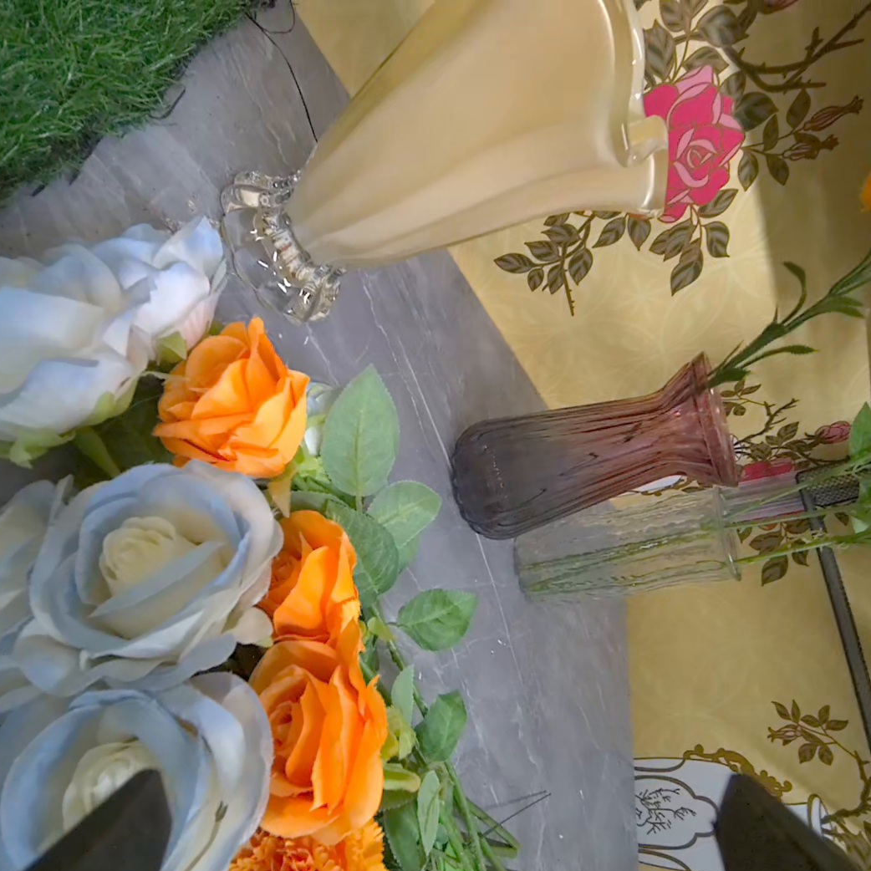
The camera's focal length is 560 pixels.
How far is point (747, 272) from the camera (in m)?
0.618
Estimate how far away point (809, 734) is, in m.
0.719
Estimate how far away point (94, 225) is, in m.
0.263
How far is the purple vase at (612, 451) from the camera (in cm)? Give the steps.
Physical size ≈ 21.8 cm
Opposite edges: (456, 499), (724, 418)
Apparent size = sqrt((724 - 456)^2 + (499 - 418)^2) = 280 px
Depth = focal length * physical size / apparent size = 560 * 21.8 / 280 = 43.6 cm
